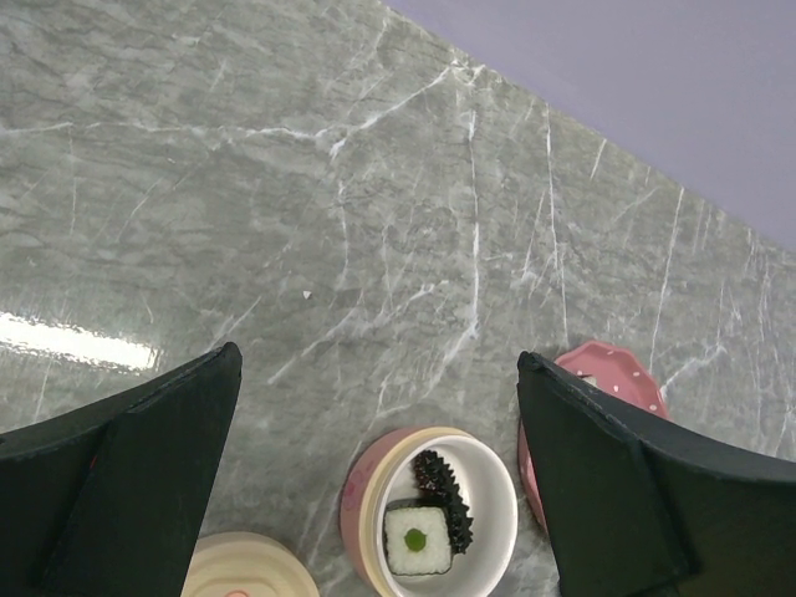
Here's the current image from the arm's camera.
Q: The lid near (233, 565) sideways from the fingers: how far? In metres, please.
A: Left: 0.087 meters.
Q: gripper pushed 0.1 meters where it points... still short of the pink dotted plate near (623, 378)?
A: Yes.
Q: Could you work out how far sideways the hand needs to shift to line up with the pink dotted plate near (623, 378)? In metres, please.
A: Right: 0.229 meters.
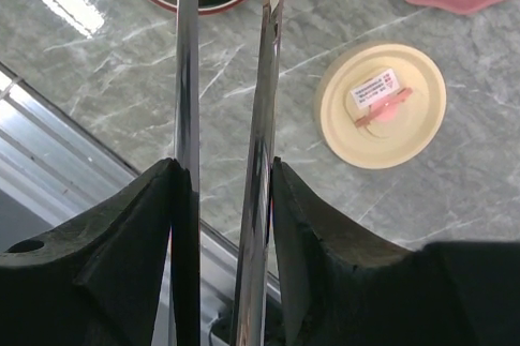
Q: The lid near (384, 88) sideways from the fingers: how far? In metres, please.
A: Right: 0.132 meters.
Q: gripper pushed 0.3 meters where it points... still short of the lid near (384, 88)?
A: No.
